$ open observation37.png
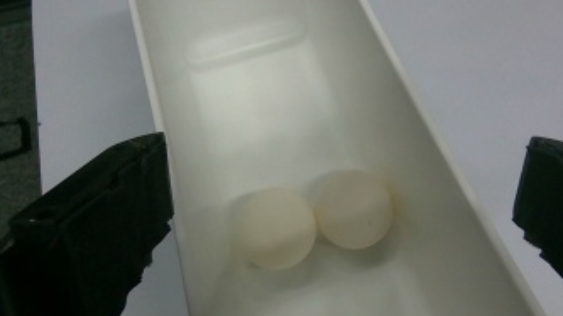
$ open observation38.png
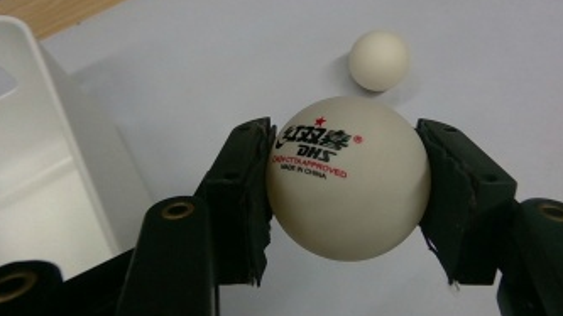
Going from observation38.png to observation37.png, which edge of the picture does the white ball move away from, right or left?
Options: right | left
right

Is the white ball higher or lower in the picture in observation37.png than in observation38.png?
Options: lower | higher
lower

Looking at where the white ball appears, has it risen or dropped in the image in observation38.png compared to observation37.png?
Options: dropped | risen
risen

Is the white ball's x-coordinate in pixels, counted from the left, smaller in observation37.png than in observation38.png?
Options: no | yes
yes

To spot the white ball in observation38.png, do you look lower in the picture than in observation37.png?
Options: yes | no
no

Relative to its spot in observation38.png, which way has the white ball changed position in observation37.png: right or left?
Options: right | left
left

